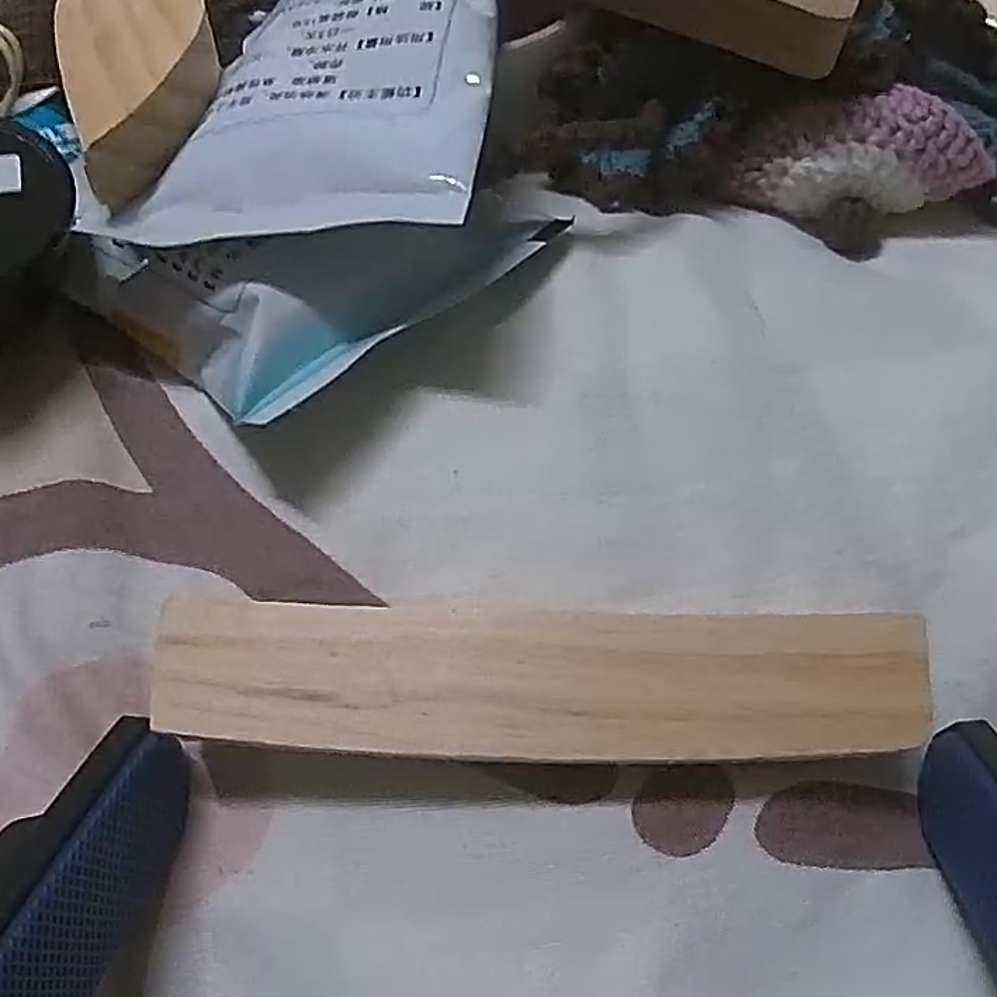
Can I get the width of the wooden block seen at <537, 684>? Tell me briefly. Around 1.7 cm across.
